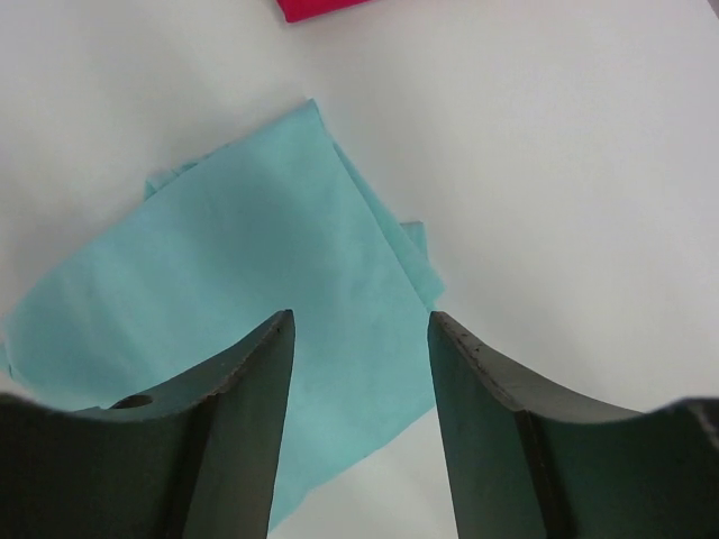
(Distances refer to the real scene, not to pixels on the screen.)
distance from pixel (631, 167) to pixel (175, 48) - 11 inches
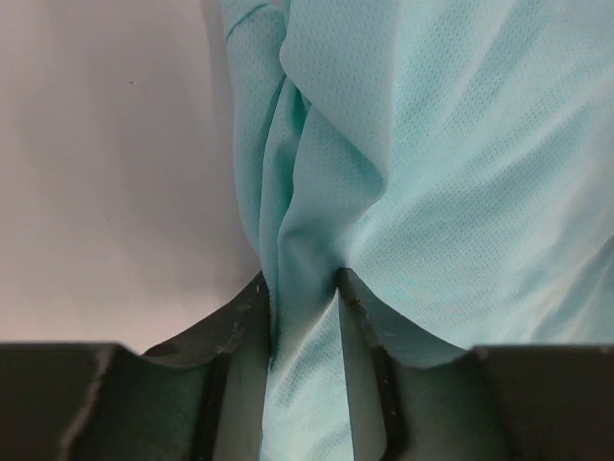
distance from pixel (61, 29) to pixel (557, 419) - 5 inches
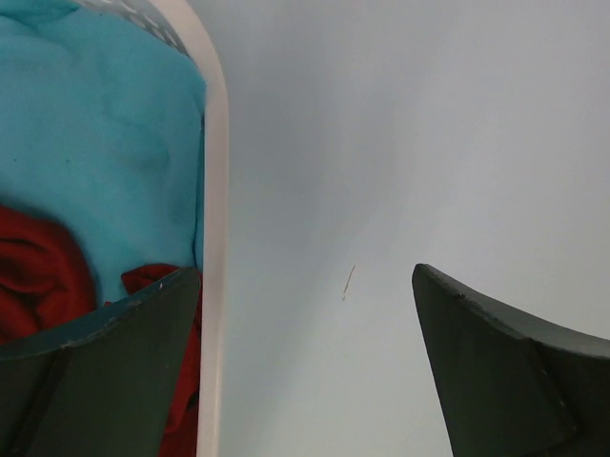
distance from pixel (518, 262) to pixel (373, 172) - 5 inches
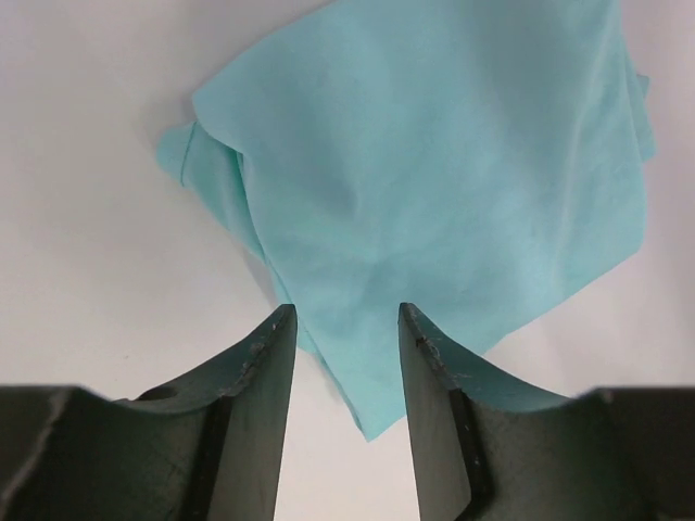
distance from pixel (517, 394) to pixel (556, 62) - 8 inches
